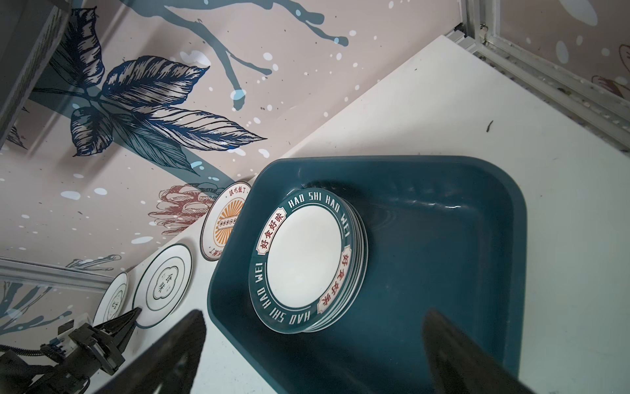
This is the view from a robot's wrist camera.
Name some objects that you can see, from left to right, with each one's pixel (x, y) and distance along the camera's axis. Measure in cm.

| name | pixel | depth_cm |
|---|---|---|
| white plate | [163, 283] | 56.9 |
| white plate | [219, 222] | 53.1 |
| white plate | [304, 251] | 30.5 |
| dark teal plastic bin | [447, 234] | 24.5 |

